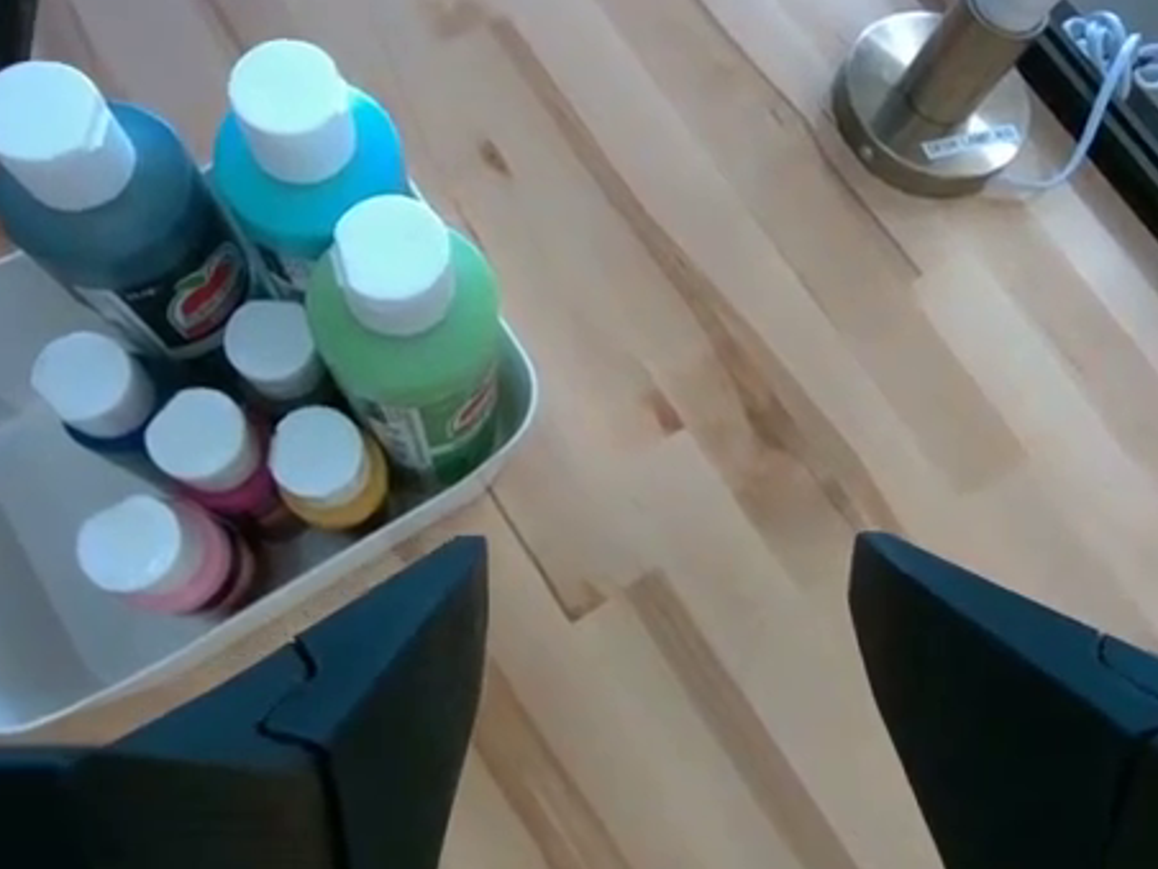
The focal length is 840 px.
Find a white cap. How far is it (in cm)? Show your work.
Position in the image: (47, 129)
Endpoints: (11, 172), (102, 97)
Size in the image = √((102 − 11)² + (172 − 97)²) = 118 px
True size ≈ 2.6 cm
Distance from the camera = focal length × true size ÷ size in the image = 840 × 2.6 ÷ 118 = 18.5 cm
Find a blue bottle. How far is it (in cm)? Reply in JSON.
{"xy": [311, 155], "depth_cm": 20.5}
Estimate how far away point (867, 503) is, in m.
0.367
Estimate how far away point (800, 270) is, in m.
0.395
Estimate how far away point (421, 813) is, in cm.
7.8
